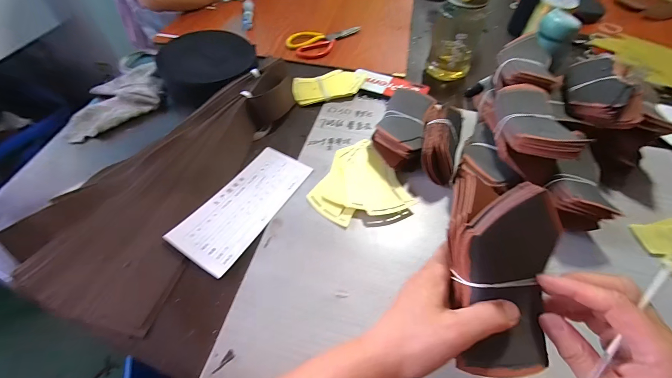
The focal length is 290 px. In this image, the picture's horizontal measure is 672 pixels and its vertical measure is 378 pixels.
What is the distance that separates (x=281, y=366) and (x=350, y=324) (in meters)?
0.09

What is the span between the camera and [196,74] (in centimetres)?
56.0

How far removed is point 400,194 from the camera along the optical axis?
0.44m

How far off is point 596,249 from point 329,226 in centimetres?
37.3

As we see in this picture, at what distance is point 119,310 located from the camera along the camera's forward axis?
1.098 feet

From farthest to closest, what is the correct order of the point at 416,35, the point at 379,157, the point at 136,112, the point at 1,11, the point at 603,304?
the point at 1,11, the point at 416,35, the point at 136,112, the point at 379,157, the point at 603,304

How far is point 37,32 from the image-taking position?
3.917 feet

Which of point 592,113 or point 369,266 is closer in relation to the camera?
point 369,266

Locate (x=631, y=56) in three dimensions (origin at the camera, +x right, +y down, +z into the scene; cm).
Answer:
(78.0, -34.9, 77.4)

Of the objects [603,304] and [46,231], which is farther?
[46,231]

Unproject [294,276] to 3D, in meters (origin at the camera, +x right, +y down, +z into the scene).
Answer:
(-0.052, 0.109, 0.366)

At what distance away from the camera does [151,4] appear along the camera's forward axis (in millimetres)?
777

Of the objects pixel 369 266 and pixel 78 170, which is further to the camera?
pixel 78 170

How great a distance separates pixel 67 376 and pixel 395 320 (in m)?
1.32

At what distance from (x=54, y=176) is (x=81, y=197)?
0.15 metres

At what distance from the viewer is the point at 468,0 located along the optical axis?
53.0 centimetres

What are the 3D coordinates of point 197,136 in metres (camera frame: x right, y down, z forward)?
(-0.215, -0.082, 0.457)

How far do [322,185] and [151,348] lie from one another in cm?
28.8

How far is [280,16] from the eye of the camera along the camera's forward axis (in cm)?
79.9

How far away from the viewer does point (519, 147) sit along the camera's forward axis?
38.3 cm

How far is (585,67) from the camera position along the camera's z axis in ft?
1.71

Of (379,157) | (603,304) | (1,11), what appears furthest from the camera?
(1,11)

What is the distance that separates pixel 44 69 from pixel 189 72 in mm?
1564
